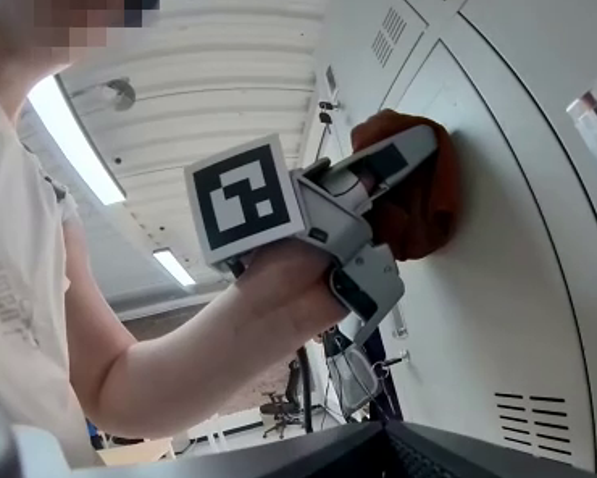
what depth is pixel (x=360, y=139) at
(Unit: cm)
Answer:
Approximately 20.2 centimetres.
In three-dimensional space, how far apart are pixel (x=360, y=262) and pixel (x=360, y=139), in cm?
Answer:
Somewhere around 10.4 centimetres.
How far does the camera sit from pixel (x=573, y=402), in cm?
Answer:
Looks like 6.1 centimetres.
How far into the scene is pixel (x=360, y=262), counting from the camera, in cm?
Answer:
It's roughly 17.2 centimetres from the lens.
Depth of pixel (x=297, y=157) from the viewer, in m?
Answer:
Its depth is about 2.588 metres.
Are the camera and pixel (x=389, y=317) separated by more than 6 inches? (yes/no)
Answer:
Yes
